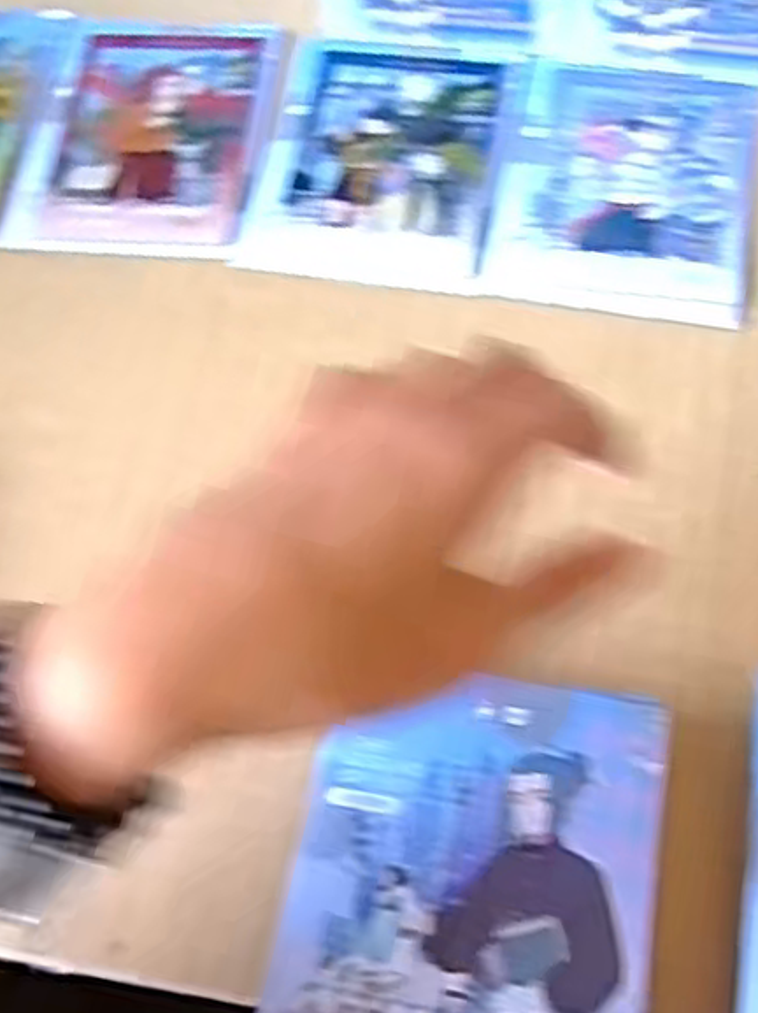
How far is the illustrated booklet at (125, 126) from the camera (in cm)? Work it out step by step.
Edge pixels: (0, 243), (290, 40)
Real size ≈ 17.0 cm
Size in pixels = √((290 - 0)² + (243 - 40)²) = 354 px
Focal length ≈ 1070 px
Distance from the camera = focal length · real size / size in pixels = 1070 · 17.0 / 354 = 51.4 cm
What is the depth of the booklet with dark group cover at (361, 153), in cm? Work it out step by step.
Edge pixels: (231, 261), (524, 61)
Real size ≈ 16.4 cm
Size in pixels = √((524 - 231)² + (261 - 61)²) = 355 px
Distance from the camera = focal length · real size / size in pixels = 1070 · 16.4 / 355 = 49.4 cm
